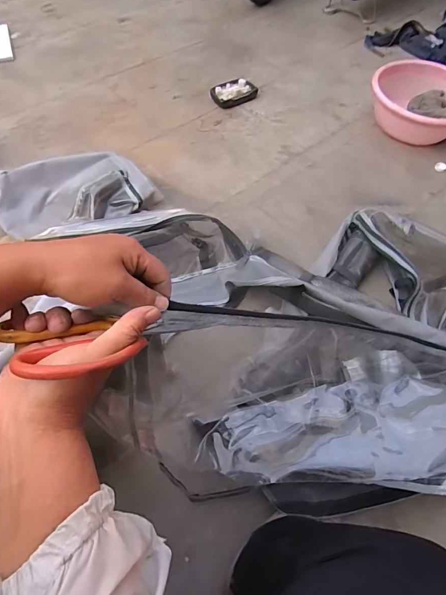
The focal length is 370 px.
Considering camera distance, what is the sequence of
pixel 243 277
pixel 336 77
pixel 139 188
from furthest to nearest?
pixel 336 77 → pixel 139 188 → pixel 243 277

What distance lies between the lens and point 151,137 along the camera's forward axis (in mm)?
1231

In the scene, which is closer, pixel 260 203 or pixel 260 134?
pixel 260 203

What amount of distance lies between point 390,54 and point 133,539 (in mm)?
2024

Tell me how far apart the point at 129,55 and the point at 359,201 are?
111.6 centimetres

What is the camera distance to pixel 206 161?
117.3 centimetres

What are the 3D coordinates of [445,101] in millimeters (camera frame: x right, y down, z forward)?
(789, -694, 1305)

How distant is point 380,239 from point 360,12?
164.9 centimetres

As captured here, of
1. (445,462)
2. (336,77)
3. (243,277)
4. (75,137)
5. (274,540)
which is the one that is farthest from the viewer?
(336,77)

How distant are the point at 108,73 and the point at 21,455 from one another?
1548 millimetres

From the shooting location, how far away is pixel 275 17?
182.7cm

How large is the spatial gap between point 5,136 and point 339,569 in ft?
4.733

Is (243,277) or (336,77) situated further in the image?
(336,77)

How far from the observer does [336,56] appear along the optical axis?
1561 mm

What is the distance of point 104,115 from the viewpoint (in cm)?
128.2

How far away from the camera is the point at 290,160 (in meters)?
1.204

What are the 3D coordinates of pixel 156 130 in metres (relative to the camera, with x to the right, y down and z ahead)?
(-0.223, -0.560, 1.246)

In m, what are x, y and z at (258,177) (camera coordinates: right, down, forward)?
(0.111, -0.370, 1.143)

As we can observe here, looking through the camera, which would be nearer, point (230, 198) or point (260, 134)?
point (230, 198)

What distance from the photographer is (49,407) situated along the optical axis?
24.8 cm

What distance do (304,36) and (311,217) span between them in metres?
1.100

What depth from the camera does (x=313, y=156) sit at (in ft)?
3.995

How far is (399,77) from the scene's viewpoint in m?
1.325
